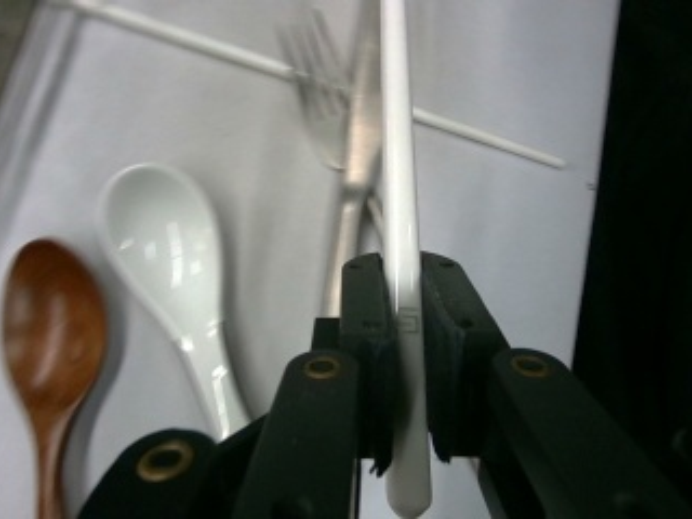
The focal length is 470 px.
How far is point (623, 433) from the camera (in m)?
0.056
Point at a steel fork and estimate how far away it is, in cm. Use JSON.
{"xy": [327, 89], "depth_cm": 20.2}
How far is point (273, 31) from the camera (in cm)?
21.1
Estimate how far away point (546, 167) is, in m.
0.192
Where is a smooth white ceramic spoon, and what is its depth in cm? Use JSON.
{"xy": [167, 260], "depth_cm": 18.0}
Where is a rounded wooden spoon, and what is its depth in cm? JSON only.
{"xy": [52, 334], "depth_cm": 17.3}
